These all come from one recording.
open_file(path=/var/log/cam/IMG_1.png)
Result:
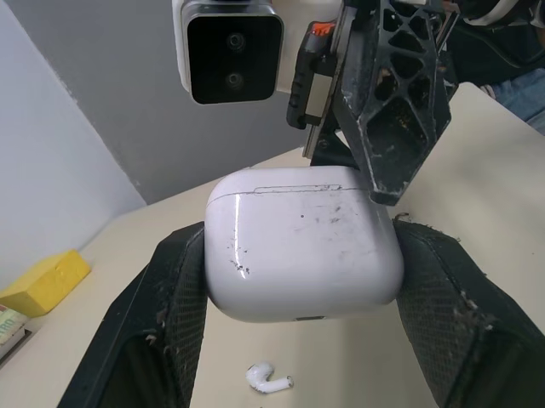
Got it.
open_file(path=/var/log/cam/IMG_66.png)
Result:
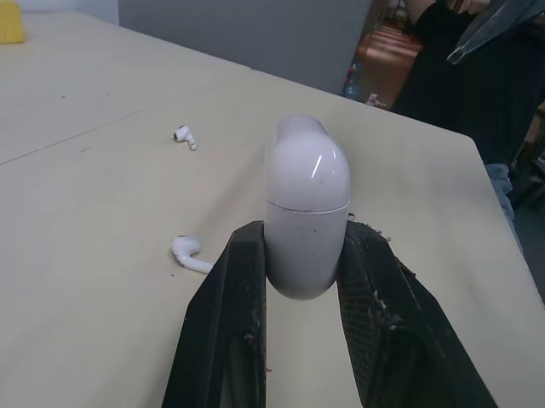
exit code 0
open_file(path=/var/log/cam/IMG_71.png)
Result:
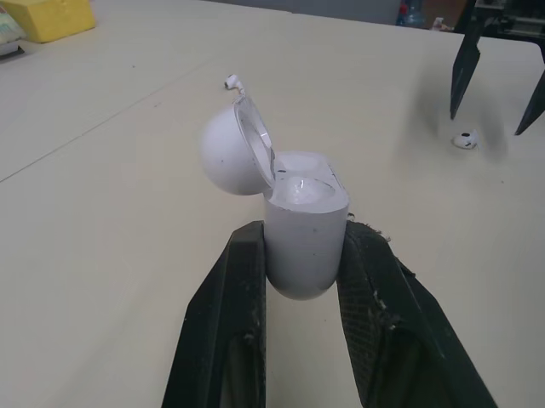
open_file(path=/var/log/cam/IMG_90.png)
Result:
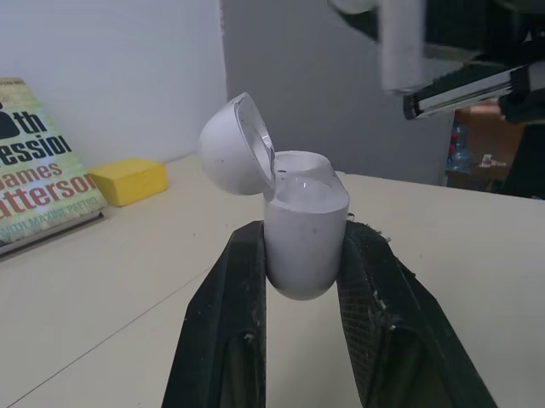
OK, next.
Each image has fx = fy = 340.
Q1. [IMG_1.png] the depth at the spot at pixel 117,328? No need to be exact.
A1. about 6cm

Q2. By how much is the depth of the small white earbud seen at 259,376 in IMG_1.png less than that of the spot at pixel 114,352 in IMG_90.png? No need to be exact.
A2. 5cm

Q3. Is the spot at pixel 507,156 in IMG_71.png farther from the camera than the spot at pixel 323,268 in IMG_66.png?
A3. yes

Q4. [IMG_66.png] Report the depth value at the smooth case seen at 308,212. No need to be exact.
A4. about 7cm

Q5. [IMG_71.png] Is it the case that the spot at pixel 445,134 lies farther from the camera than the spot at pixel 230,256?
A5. yes

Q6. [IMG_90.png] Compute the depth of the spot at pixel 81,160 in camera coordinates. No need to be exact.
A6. about 59cm

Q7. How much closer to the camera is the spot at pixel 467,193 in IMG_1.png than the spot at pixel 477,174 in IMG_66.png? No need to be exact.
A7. 13cm

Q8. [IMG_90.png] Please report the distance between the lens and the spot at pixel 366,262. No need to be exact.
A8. about 7cm

